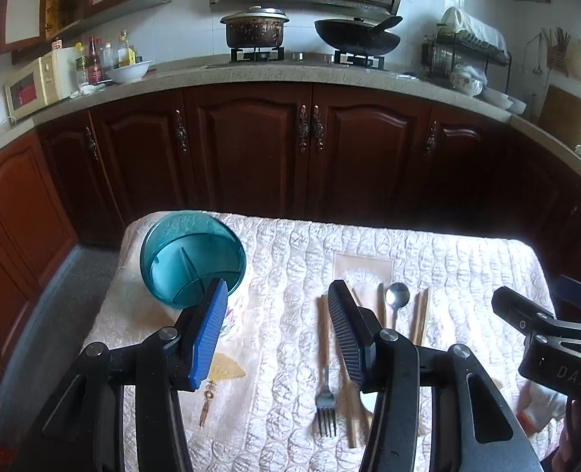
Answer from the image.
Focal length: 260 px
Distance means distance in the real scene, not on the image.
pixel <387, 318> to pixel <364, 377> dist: 0.318 meters.
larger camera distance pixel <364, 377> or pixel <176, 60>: Pixel <176, 60>.
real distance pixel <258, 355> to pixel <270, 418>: 0.087 meters.
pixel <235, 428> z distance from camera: 0.227 meters.
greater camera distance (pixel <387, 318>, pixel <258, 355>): Pixel <387, 318>.
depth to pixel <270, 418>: 0.241 meters.
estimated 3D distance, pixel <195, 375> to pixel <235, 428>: 0.240 meters.
